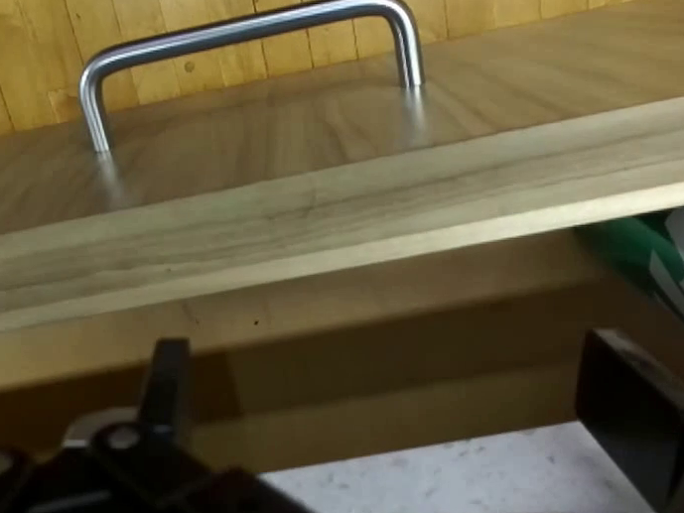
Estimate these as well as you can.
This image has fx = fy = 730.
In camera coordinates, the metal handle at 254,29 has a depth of nine inches.
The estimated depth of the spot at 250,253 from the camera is seven inches.
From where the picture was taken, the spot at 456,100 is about nine inches away.
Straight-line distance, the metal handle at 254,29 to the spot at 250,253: three inches.
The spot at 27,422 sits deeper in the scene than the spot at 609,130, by five inches.
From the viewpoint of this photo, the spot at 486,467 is seven inches away.
